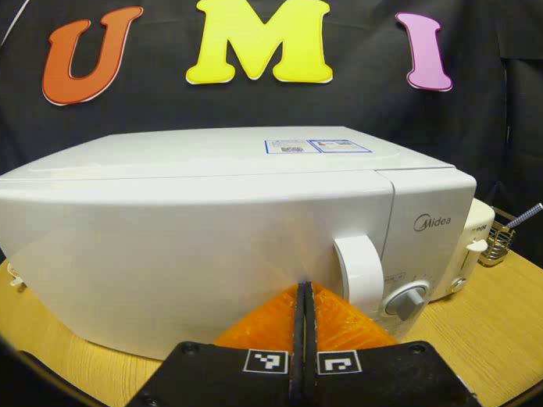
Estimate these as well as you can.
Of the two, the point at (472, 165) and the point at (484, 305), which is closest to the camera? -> Pretty sure it's the point at (484, 305).
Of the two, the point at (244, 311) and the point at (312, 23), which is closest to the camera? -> Pretty sure it's the point at (244, 311).
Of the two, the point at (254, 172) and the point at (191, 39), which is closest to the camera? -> Pretty sure it's the point at (254, 172).
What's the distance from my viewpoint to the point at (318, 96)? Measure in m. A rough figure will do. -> 0.51 m, roughly.
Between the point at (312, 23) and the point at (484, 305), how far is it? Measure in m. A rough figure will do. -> Straight line: 0.73 m.
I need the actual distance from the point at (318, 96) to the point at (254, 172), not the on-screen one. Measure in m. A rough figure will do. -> Best guess: 0.47 m.
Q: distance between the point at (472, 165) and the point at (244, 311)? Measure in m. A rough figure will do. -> They're about 0.82 m apart.
